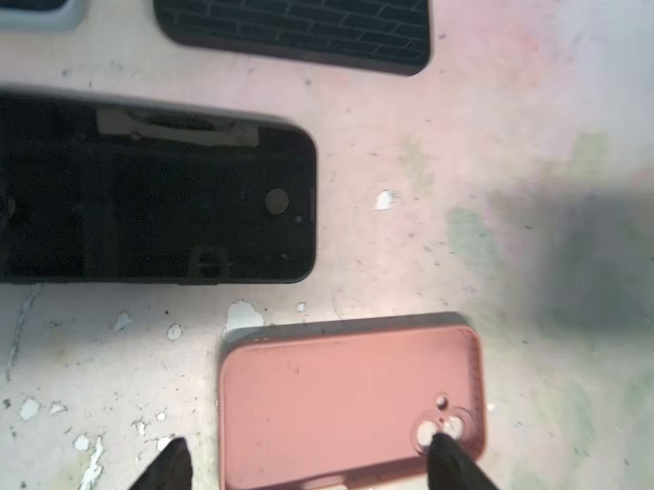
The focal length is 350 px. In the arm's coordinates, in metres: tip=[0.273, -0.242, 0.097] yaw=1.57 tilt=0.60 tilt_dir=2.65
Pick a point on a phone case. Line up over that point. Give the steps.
Phone case: at (336, 407)
Spot straight below the gripper: (248, 365)
Gap right in the image ≈ 0.048 m
Gap up in the image ≈ -0.024 m
Image right, in the arm's axes = (cos(yaw), sin(yaw)) = (cos(1.57), sin(1.57)) = (0.001, 1.000)
Image up, in the arm's axes = (-sin(yaw), cos(yaw)) = (-1.000, 0.001)
Move = gap right × image right + gap up × image up = 0.048 × (0.001, 1.000) + (-0.024) × (-1.000, 0.001) = (0.024, 0.048) m
New position = tip + move = (0.273, -0.242) + (0.024, 0.048) = (0.297, -0.194) m
Distance to move = √(0.024² + 0.048²) = 0.054 m
Already lined up (within 0.02 m)? 0.054 ≥ 0.02, so no
